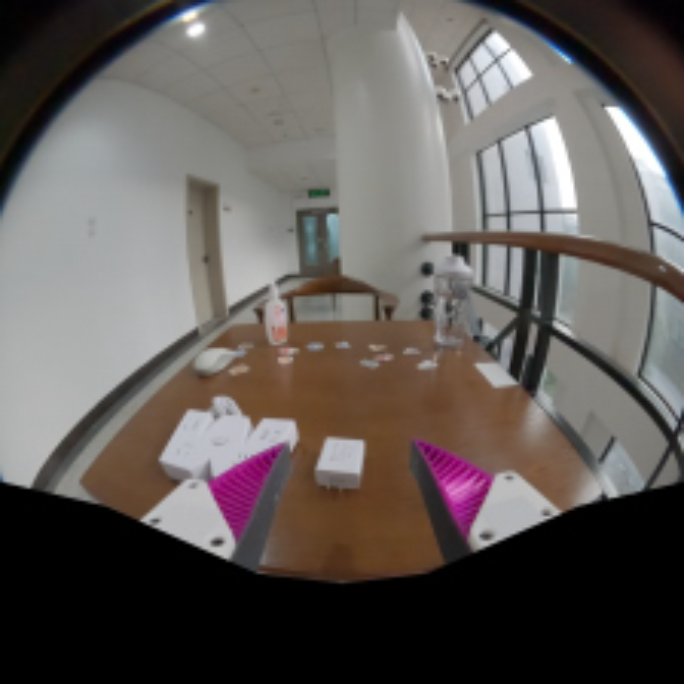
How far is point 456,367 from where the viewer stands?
1.620 ft

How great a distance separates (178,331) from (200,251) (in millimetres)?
1382

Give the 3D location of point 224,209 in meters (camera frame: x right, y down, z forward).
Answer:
(-1.917, -2.144, 3.648)

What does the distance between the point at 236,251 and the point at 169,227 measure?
1.90m

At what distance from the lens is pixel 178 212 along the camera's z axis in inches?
96.98

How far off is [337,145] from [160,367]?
256.1cm

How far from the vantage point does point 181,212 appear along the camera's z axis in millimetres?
2528

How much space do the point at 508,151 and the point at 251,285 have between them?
6.22 metres

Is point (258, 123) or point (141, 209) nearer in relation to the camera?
point (141, 209)

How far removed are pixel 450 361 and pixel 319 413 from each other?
299 mm

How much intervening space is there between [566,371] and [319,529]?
3360 mm

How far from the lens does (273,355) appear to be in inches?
23.04

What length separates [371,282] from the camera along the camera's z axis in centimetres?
173.4

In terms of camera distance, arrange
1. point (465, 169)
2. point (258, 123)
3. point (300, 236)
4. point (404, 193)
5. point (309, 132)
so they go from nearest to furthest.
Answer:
point (404, 193) → point (258, 123) → point (309, 132) → point (465, 169) → point (300, 236)

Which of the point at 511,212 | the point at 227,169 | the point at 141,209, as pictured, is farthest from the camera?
the point at 511,212

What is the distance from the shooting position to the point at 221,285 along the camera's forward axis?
12.100 feet

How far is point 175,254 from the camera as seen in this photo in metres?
2.52

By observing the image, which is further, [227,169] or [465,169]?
[465,169]

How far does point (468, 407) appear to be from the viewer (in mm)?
371

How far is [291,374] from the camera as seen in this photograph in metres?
0.50

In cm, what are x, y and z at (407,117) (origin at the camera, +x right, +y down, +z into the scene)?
(45.0, -154.7, 130.0)

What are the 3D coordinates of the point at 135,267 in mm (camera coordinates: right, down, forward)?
(-1949, -698, 1867)
